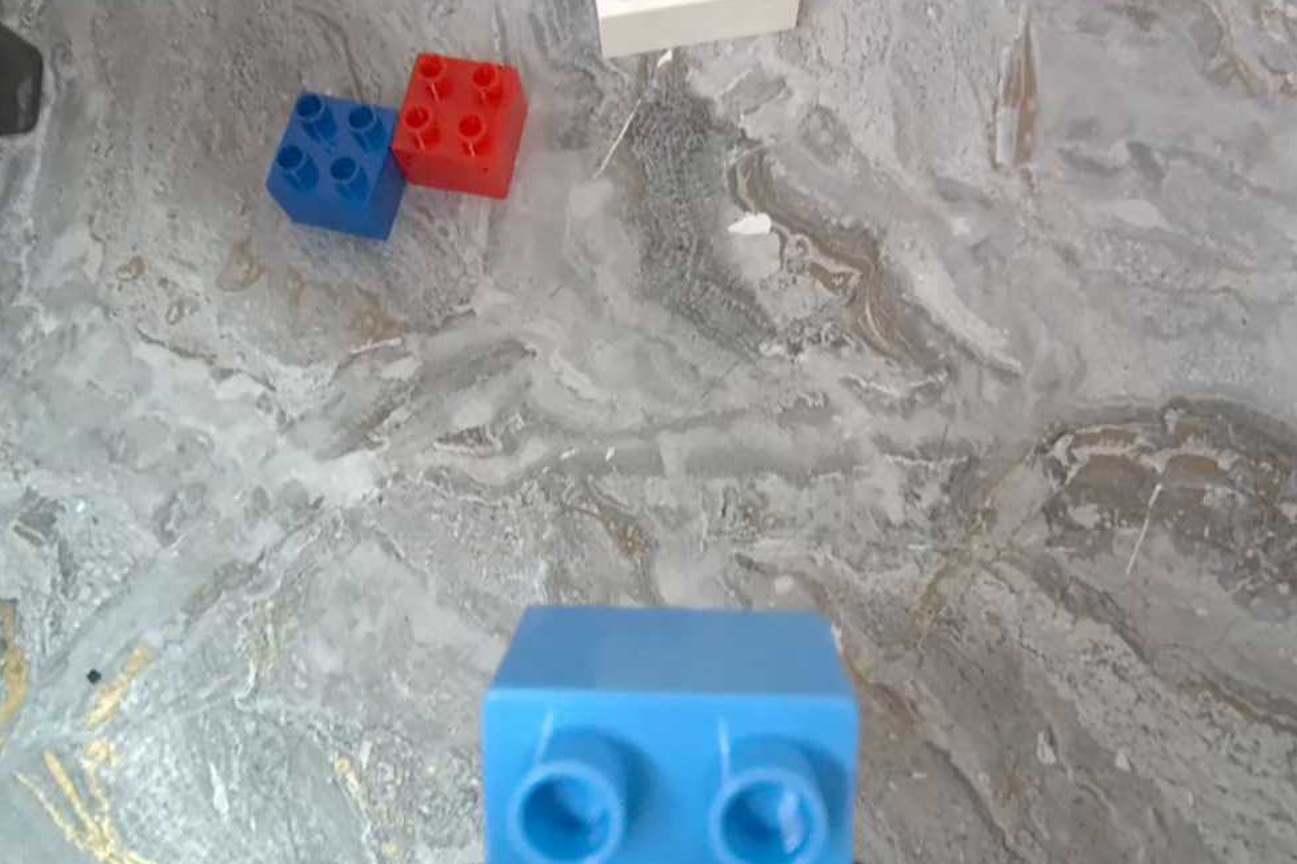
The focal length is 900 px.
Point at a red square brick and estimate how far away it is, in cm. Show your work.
Pixel: (461, 120)
Opposite edges: (400, 115), (521, 136)
Apparent size = sqrt((521 - 400)^2 + (136 - 115)^2) = 123 px
True size ≈ 3.5 cm
Depth = focal length * true size / apparent size = 900 * 3.5 / 123 = 25.6 cm
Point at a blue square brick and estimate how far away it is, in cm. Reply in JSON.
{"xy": [665, 727], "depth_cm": 7.8}
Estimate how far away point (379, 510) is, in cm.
25.3
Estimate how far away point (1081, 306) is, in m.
0.27
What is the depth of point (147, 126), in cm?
29.0
